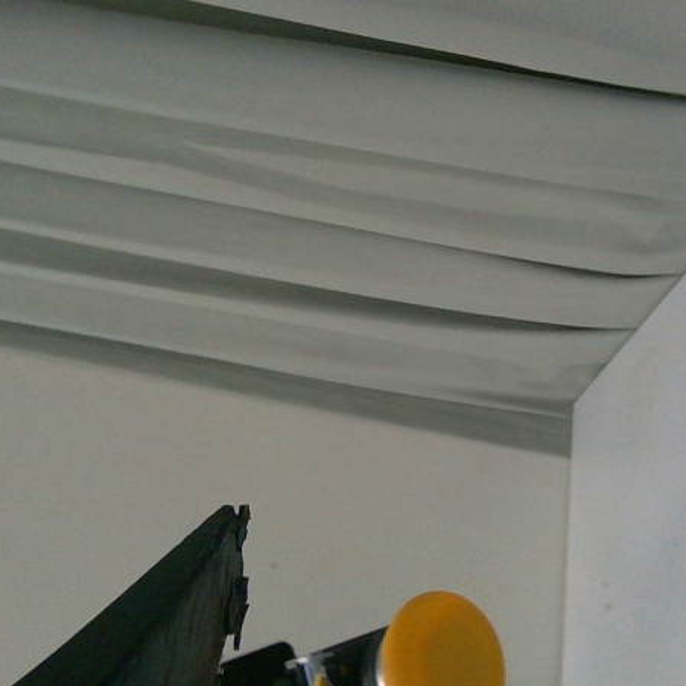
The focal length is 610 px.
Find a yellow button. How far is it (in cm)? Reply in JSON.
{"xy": [443, 673], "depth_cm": 16.9}
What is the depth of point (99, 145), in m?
0.539
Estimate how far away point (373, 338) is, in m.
0.810
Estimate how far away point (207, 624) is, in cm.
8.4
